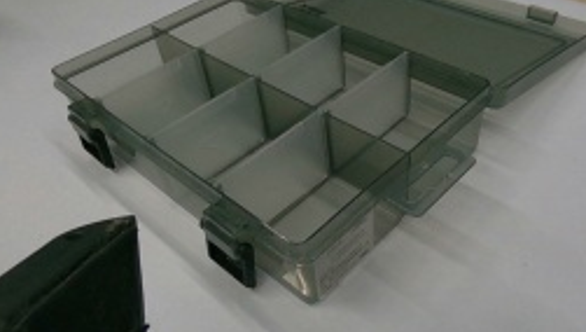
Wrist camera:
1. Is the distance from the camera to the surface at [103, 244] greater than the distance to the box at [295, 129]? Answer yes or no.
No
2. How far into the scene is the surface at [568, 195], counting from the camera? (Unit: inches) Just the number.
9.0
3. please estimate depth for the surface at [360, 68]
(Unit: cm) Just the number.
29.9
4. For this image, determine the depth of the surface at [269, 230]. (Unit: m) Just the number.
0.185
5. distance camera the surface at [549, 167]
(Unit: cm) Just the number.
24.3
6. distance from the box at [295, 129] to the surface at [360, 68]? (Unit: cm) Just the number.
9.3
